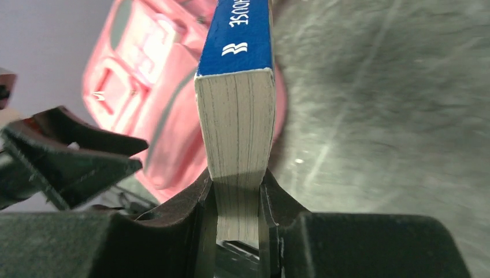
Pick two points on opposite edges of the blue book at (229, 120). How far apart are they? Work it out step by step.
True size ≈ 2.6 cm
Edges: (200, 120), (274, 120)
Apparent size = 274 - 200 = 74 px
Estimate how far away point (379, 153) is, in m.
0.269
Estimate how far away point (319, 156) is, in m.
0.315
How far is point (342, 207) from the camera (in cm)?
28.9
